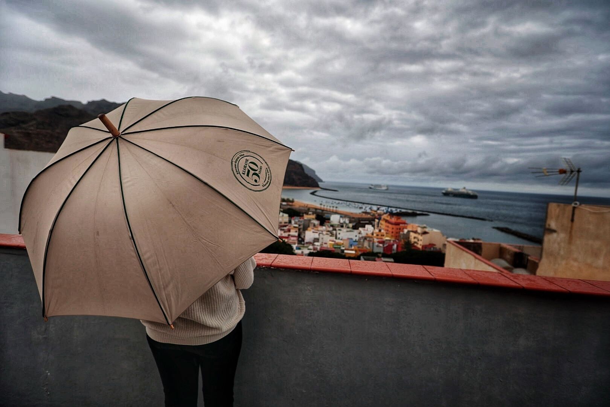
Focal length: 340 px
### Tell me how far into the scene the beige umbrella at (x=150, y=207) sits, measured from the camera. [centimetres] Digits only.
115.1

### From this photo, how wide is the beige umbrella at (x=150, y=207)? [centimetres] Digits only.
95.0

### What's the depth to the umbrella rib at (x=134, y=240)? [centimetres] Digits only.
114.5

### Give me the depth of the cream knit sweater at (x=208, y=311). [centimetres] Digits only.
125.9

